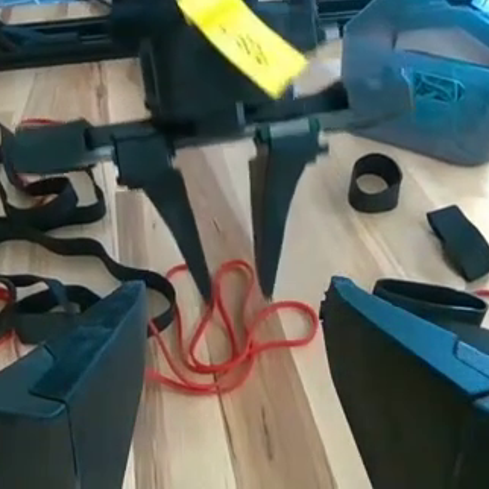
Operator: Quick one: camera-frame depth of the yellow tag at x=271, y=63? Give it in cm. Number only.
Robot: 16.7
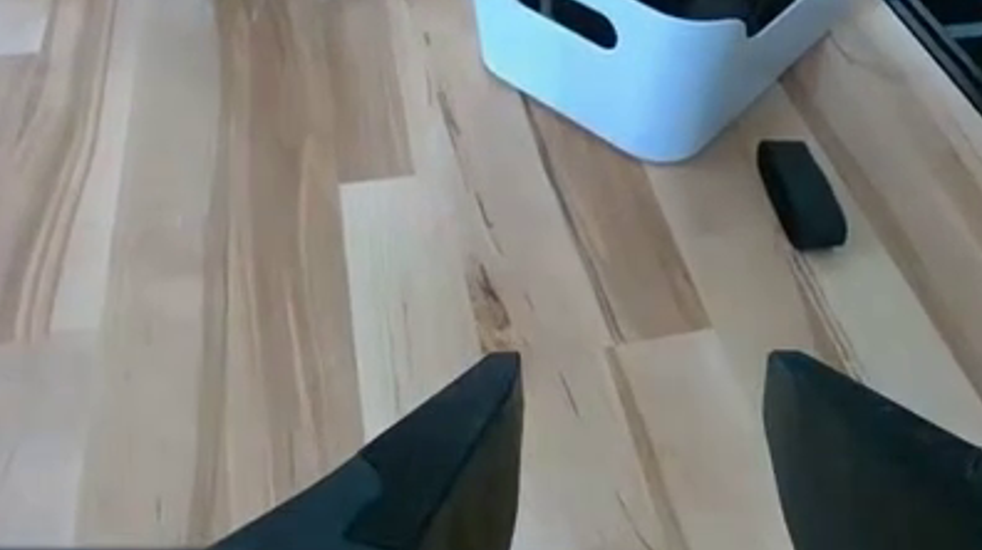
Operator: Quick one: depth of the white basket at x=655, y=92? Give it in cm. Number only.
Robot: 32.8
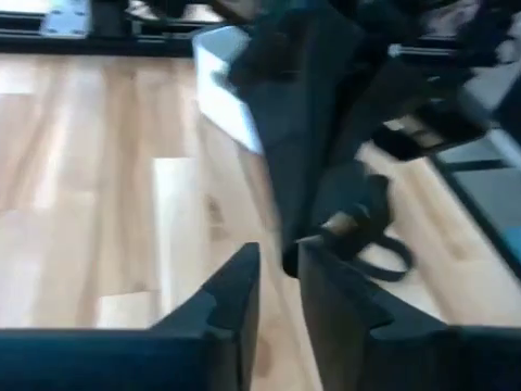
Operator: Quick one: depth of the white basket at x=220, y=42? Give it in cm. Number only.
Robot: 37.6
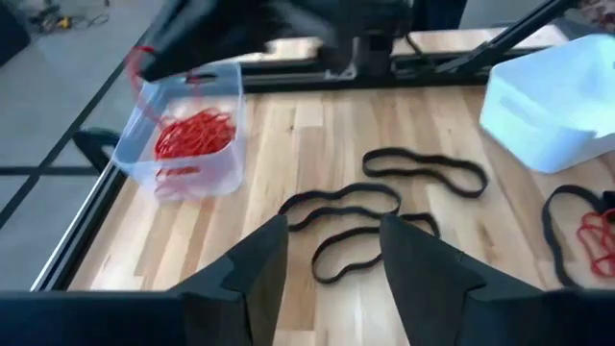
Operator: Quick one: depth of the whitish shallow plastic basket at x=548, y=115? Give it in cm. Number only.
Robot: 33.4
